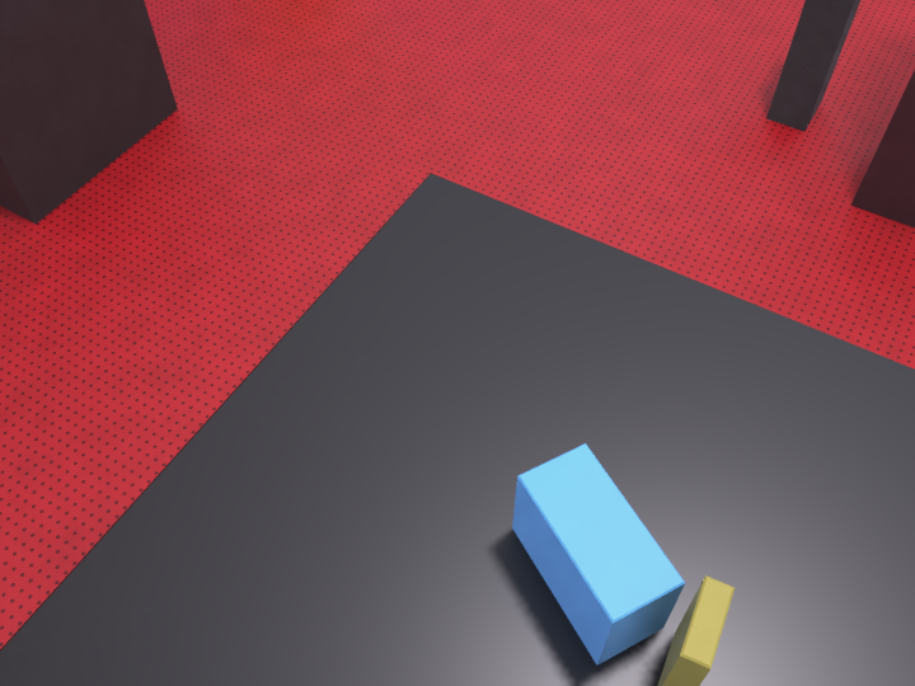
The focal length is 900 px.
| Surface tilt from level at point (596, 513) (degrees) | 0 |
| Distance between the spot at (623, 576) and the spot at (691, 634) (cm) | 3.5 |
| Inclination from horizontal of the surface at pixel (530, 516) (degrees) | 90 |
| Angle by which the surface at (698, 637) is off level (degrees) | 0 |
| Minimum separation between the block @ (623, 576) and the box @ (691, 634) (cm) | 0.5 |
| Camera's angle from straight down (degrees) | 37 |
